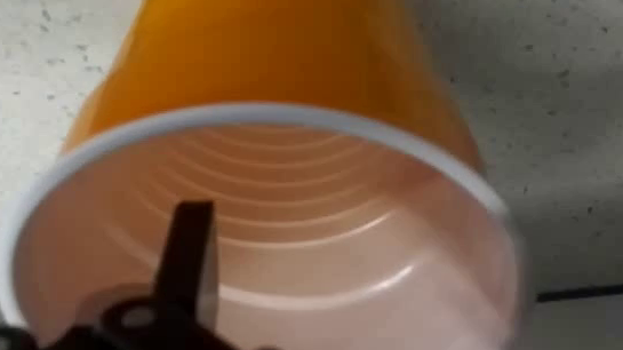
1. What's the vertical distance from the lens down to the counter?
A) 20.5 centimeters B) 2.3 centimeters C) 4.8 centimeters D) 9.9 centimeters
A
